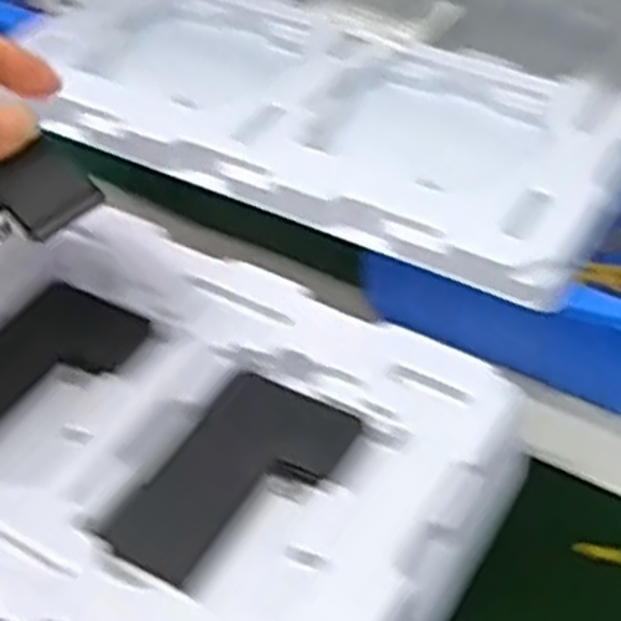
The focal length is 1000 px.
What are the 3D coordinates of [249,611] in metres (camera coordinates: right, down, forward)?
(-0.018, 0.088, 0.304)

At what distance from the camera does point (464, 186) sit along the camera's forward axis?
0.385m

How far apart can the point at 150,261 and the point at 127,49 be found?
0.122m

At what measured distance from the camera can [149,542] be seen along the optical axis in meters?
0.324

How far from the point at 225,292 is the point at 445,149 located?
0.107m

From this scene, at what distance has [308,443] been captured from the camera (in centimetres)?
34.9

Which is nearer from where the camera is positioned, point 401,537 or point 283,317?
point 401,537

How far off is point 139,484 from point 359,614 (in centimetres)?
8.7

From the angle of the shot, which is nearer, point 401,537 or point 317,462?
point 401,537

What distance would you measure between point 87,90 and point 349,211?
0.140 metres

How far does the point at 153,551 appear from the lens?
12.68 inches

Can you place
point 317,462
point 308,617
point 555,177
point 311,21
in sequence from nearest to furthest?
1. point 308,617
2. point 317,462
3. point 555,177
4. point 311,21

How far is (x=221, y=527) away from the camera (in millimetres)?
331

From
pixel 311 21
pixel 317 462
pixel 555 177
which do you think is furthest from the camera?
pixel 311 21

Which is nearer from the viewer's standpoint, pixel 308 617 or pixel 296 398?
pixel 308 617

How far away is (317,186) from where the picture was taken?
38.5 cm

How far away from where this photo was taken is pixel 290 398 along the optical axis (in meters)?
0.361

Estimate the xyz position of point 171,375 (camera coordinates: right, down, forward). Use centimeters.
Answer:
(-5.0, 2.3, 36.6)

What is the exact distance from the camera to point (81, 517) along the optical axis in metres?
0.325

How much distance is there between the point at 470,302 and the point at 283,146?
0.103m

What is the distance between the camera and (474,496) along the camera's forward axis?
32.7 centimetres

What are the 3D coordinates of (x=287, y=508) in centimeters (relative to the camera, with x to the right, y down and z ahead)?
(-0.7, 6.4, 33.1)

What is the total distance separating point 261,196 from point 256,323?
0.052 meters
